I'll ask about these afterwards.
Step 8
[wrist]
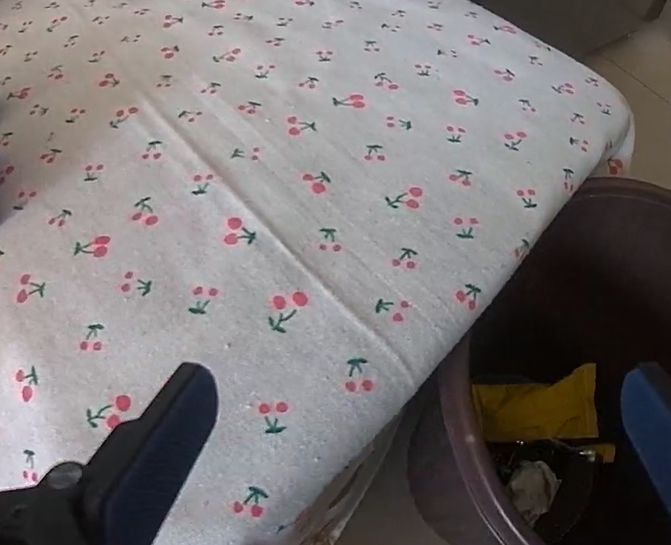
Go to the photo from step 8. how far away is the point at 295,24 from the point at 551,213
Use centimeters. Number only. 20.9
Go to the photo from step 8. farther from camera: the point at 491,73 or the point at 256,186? point at 491,73
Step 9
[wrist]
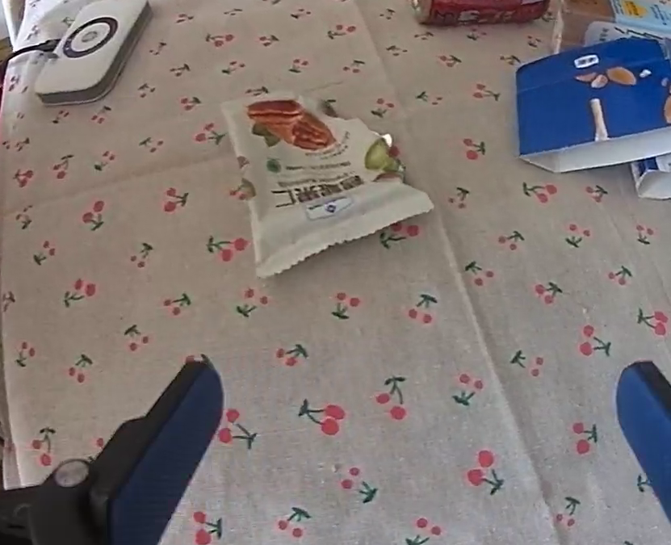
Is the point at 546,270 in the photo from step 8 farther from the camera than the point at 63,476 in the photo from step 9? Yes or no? Yes
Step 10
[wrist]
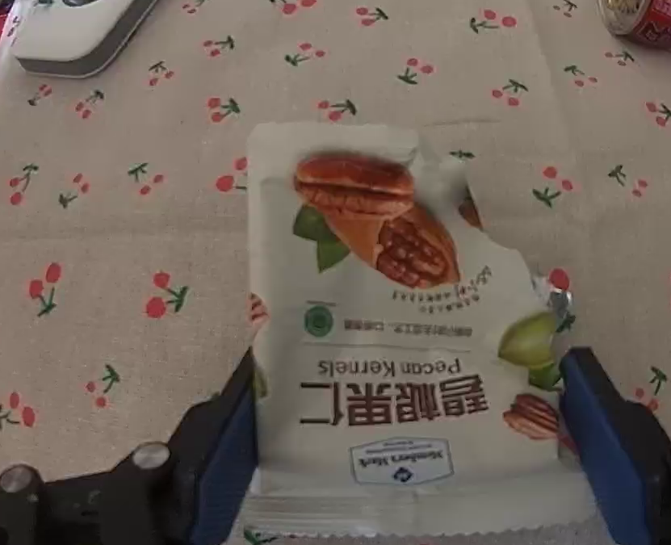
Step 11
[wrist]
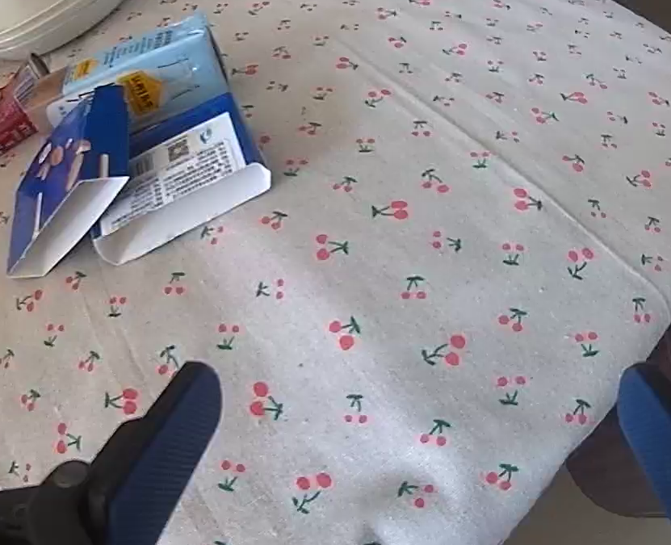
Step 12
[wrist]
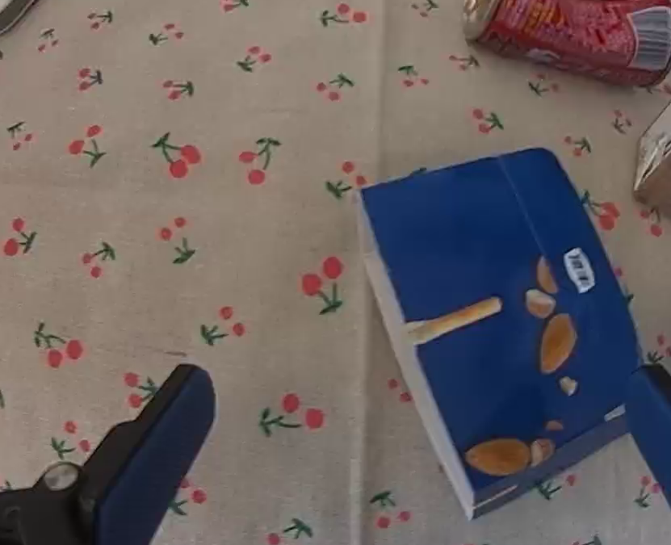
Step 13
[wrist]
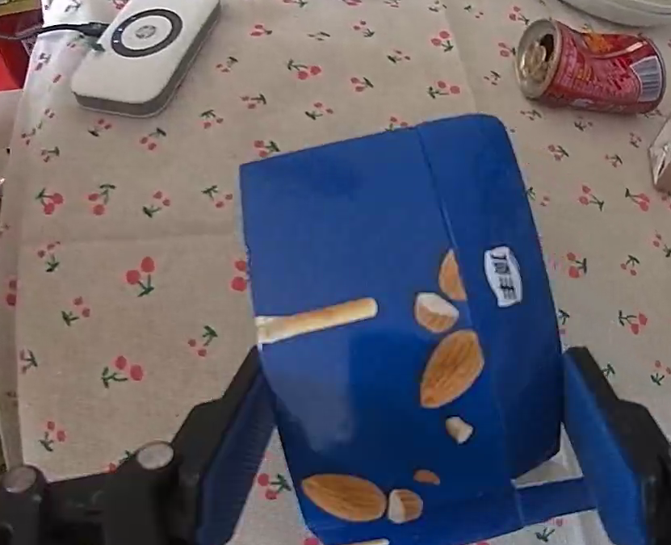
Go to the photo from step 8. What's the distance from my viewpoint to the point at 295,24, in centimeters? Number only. 30.5
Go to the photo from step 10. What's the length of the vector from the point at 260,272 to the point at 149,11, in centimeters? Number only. 14.7
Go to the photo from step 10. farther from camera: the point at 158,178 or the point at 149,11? point at 149,11
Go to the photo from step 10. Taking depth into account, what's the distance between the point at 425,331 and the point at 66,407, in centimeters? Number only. 10.6
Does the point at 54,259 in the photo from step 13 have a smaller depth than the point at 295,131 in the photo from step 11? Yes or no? Yes
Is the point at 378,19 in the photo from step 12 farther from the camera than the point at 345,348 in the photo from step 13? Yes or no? Yes
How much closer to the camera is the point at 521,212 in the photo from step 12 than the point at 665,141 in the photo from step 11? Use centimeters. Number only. 10.8
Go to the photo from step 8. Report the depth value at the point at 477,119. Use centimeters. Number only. 25.6
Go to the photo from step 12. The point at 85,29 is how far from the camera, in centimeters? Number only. 17.0
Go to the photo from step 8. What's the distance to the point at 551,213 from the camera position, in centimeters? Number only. 22.4
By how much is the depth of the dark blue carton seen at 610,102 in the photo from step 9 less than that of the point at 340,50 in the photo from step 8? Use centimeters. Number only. 7.8
